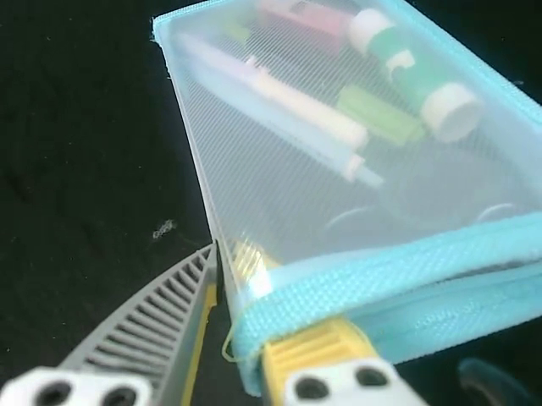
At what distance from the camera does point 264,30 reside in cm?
22.4

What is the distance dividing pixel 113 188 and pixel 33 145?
62 millimetres

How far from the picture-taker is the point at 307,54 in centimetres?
21.4

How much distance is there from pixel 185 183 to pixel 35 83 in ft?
0.396

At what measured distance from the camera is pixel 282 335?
9.2cm

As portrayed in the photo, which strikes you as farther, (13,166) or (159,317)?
(13,166)

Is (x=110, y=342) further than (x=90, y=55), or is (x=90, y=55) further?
(x=90, y=55)

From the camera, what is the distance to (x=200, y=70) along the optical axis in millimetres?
219

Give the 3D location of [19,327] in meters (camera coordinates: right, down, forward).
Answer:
(-0.173, 0.093, 0.276)

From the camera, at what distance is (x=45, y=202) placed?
264mm

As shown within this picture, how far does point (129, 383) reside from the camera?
0.243 feet

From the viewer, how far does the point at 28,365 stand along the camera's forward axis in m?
0.278

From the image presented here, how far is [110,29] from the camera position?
0.250 meters

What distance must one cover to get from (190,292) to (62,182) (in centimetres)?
19.3

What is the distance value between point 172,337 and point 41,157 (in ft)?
0.719

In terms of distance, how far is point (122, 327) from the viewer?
0.094 metres

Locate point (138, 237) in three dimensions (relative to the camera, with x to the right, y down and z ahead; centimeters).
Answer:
(-8.3, 2.6, 26.0)

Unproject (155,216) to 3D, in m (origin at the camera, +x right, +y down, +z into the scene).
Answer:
(-0.071, 0.012, 0.258)

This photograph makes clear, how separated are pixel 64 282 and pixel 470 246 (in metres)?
0.258

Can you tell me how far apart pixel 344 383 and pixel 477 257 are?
54 mm

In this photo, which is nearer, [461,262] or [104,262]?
[461,262]
